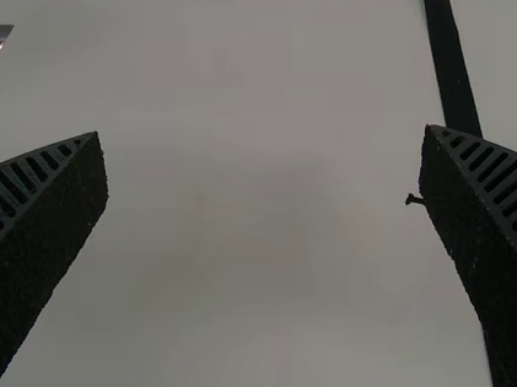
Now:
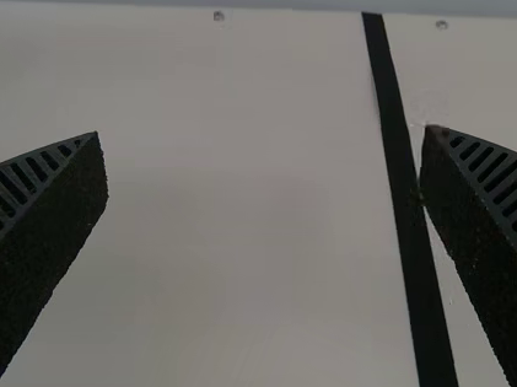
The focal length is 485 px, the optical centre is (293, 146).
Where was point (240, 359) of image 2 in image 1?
[281, 242]
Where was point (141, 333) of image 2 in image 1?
[179, 217]
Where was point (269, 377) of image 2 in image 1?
[312, 260]
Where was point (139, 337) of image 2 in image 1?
[177, 220]
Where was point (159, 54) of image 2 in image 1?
out of view
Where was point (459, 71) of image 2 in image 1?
out of view
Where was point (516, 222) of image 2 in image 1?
on the gripper
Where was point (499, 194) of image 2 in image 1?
on the gripper
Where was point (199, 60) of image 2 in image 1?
out of view
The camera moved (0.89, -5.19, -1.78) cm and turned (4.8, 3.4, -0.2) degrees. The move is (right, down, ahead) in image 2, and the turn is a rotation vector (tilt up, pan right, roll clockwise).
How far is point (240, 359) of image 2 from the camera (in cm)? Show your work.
In image 1: (281, 242)
Lens distortion: small
Without the rotation = (281, 242) rotated by (-4.8, -3.4, 0.2) degrees = (251, 285)
Disparity in y = 285 - 359 = -74 px
Pixels from centre = 285 - 146 = 139 px
Depth = (focal length × move down - pixels from centre × move ahead) / disparity = (485 × (-5.19) - 139 × (-1.78)) / (-74) = (-2517.15 - (-247.42)) / (-74) = -2269.73 / (-74) = 30.7 cm
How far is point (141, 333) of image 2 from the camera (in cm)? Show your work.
In image 1: (179, 217)
Lens distortion: small
Without the rotation = (179, 217) rotated by (-4.8, -3.4, 0.2) degrees = (146, 260)
Disparity in y = 260 - 333 = -73 px
Pixels from centre = 260 - 146 = 114 px
Depth = (focal length × move down - pixels from centre × move ahead) / disparity = (485 × (-5.19) - 114 × (-1.78)) / (-73) = (-2517.15 - (-202.92)) / (-73) = -2314.23 / (-73) = 31.7 cm
